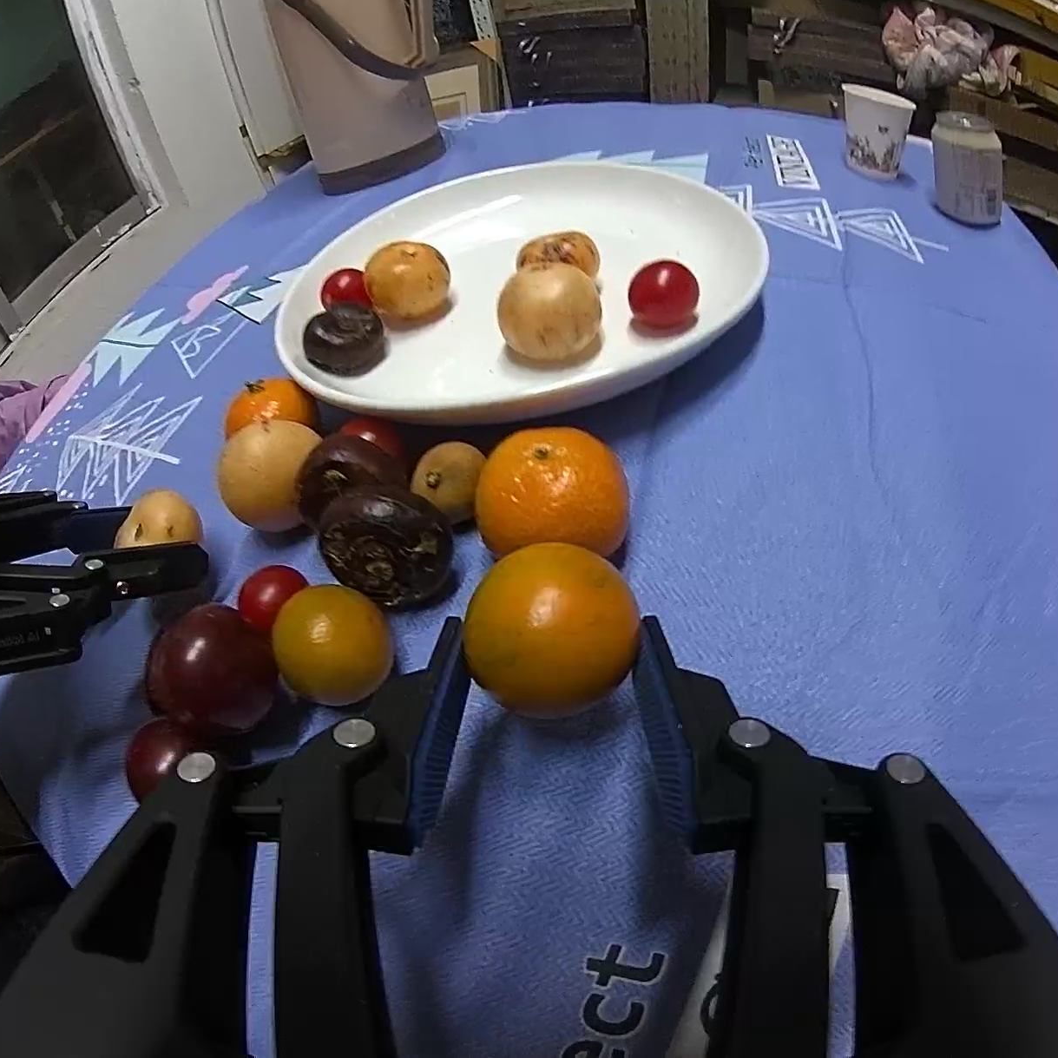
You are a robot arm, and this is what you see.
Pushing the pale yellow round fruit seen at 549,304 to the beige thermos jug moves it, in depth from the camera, farther
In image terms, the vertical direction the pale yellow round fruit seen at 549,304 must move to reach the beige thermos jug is up.
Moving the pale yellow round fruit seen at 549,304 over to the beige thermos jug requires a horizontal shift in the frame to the left.
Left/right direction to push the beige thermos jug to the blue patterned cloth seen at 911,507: right.
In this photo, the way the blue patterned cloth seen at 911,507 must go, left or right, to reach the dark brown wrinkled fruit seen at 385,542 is left.
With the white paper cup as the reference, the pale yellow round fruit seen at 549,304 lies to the left in the picture.
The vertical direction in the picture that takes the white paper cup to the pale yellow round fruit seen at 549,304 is down.
